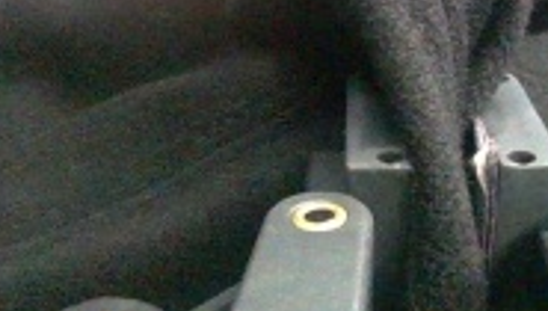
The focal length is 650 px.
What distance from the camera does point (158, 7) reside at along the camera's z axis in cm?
14.2

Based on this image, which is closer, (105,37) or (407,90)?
(407,90)

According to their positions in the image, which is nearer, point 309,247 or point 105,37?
point 309,247

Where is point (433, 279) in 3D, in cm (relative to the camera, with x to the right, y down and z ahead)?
(2.0, 1.5, 7.9)

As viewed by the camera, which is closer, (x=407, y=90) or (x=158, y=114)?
(x=407, y=90)

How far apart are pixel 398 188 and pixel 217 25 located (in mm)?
70

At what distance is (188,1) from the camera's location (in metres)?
0.140

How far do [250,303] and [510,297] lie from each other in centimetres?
4.0

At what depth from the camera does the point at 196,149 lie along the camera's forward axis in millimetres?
117

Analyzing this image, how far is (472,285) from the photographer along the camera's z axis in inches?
3.09

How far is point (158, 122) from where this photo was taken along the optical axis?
0.396 ft

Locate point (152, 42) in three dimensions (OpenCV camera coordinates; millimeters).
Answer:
(-26, -25, 142)

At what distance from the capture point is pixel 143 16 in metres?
0.143

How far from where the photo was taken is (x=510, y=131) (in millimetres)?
86

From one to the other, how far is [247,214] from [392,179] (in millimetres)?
30

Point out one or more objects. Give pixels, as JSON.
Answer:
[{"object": "hat", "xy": [333, 37]}]

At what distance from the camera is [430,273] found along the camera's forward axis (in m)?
0.079
